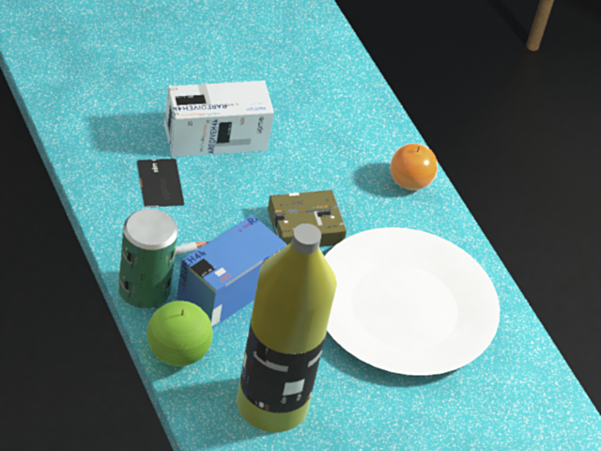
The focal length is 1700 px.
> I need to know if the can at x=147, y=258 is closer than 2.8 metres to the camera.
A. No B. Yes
B
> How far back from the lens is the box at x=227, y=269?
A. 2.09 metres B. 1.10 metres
A
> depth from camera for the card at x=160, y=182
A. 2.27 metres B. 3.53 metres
A
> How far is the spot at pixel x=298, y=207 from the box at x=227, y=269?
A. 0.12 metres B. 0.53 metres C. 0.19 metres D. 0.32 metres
C
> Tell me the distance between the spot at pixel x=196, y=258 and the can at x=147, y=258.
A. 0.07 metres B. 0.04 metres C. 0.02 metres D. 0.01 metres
A
